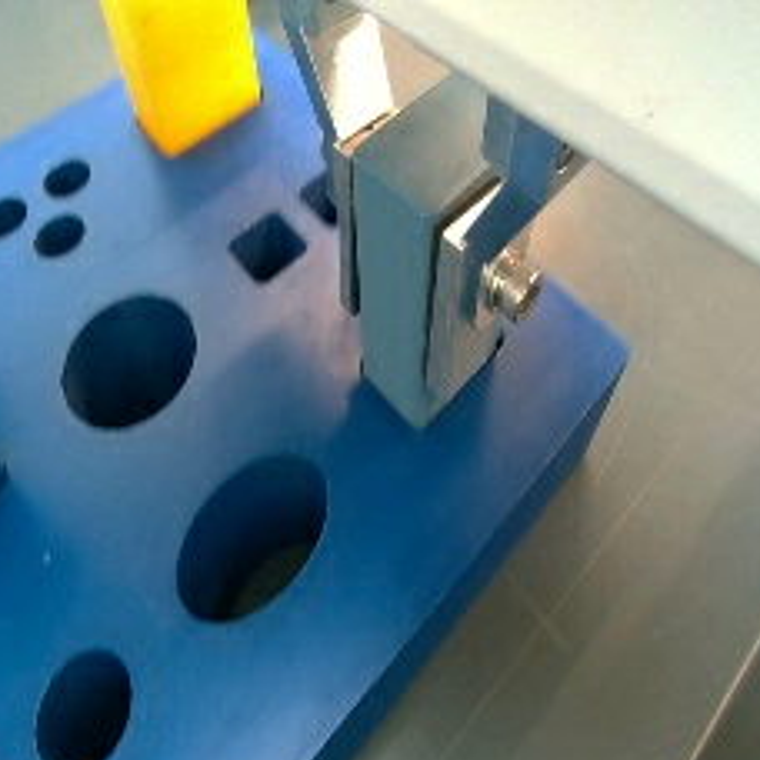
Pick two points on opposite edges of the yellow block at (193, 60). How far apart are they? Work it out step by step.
Actual size ≈ 5.2 cm
Edge pixels: (128, 82), (252, 41)
Size in pixels = √((252 - 128)² + (82 - 41)²) = 131 px
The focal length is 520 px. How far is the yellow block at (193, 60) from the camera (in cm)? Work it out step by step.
Depth = focal length · actual size / size in pixels = 520 · 5.2 / 131 = 20.6 cm
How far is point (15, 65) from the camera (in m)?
0.33
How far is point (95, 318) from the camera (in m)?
0.18
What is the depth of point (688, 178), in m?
0.06
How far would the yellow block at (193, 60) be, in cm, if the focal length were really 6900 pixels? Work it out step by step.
Depth = focal length · actual size / size in pixels = 6900 · 5.2 / 131 = 273.9 cm
